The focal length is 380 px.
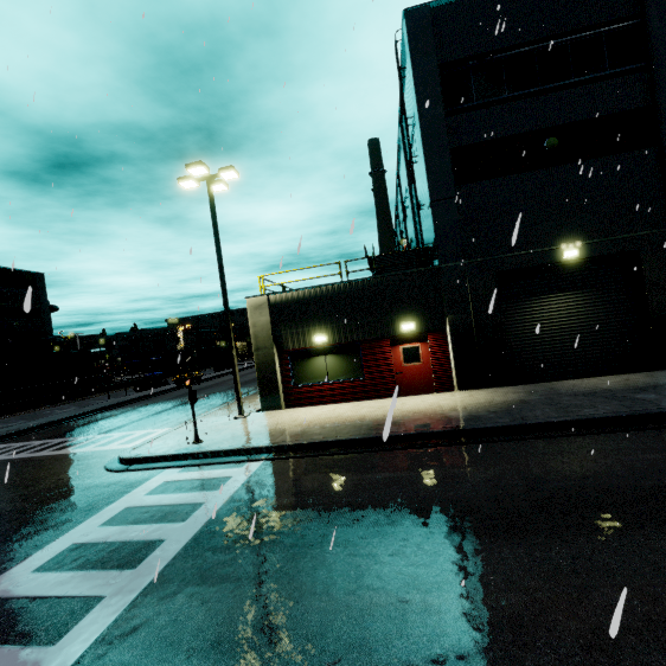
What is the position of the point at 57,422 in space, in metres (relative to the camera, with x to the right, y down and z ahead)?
(-16.68, 5.47, 22.39)

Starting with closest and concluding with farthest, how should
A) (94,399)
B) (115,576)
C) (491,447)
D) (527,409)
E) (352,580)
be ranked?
(352,580), (115,576), (491,447), (527,409), (94,399)

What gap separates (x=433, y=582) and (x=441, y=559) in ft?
1.53

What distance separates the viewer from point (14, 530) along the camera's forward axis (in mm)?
7601

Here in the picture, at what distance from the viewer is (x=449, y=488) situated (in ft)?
23.0

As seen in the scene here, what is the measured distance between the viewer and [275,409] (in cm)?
1593

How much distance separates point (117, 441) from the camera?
49.7 ft

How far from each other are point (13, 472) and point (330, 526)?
12.4 metres

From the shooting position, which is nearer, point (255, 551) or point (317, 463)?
point (255, 551)

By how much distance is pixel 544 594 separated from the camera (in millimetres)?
4152

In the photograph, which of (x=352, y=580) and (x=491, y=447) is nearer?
(x=352, y=580)

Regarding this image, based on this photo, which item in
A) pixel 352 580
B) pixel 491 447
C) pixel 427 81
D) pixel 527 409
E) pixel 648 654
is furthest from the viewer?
pixel 427 81

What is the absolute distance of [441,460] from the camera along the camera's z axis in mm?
8501

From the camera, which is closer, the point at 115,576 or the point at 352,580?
the point at 352,580

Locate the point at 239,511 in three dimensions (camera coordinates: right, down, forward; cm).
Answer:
(-179, 343, 717)

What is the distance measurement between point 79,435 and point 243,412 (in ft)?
28.9

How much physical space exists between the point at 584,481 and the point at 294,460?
6268mm

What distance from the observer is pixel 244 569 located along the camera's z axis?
527cm

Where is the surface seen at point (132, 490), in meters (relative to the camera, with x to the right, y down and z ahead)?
(-4.95, 3.88, 9.13)

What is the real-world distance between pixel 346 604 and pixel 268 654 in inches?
39.2

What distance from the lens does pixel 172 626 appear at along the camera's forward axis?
4320 mm

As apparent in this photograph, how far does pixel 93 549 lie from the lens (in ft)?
21.0

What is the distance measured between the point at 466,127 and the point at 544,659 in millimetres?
16080
